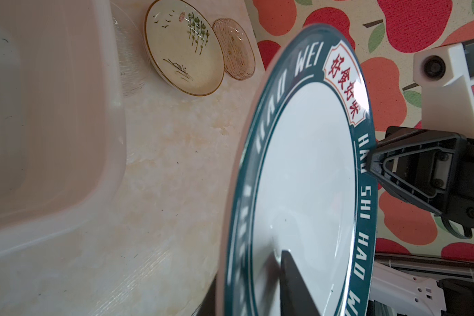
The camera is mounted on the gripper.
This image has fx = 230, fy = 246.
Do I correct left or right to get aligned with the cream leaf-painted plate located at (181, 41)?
left
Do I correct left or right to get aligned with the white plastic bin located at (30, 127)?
left
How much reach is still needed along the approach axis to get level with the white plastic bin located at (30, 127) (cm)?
17.9
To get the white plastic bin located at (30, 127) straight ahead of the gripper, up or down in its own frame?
down
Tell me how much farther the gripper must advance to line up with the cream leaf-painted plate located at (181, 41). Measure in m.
0.424
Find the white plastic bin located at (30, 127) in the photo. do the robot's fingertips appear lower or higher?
lower
